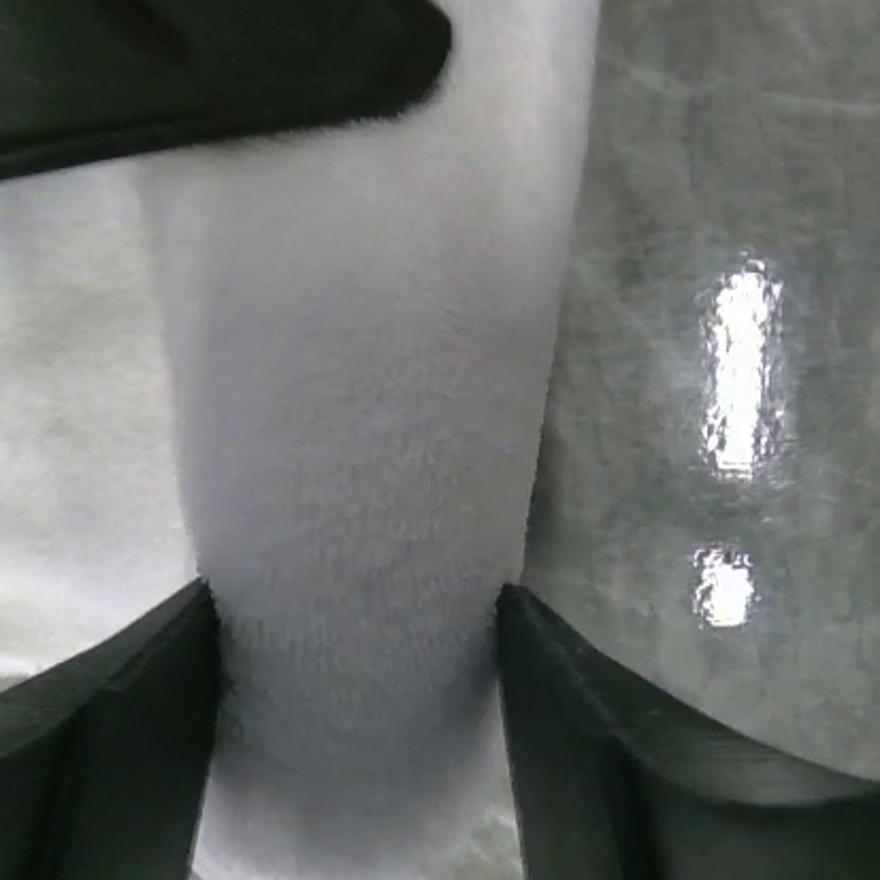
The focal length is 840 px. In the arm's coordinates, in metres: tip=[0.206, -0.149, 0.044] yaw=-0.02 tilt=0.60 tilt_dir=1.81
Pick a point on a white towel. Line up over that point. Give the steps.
White towel: at (361, 284)
Where the gripper would land: (364, 596)
Offset right in the image ≈ 0.001 m
Offset up in the image ≈ 0.054 m
Image right, in the arm's axes = (cos(yaw), sin(yaw)) = (cos(-0.02), sin(-0.02)) = (1.000, -0.020)
Image up, in the arm's axes = (-sin(yaw), cos(yaw)) = (0.020, 1.000)
Move = offset right · image right + offset up · image up = 0.001 · (1.000, -0.020) + 0.054 · (0.020, 1.000) = (0.002, 0.054) m
Target = tip + move = (0.206, -0.149) + (0.002, 0.054) = (0.208, -0.095) m
Length of the move = √(0.002² + 0.054²) = 0.054 m
Lined up already (within 0.02 m)? 0.054 ≥ 0.02, so no
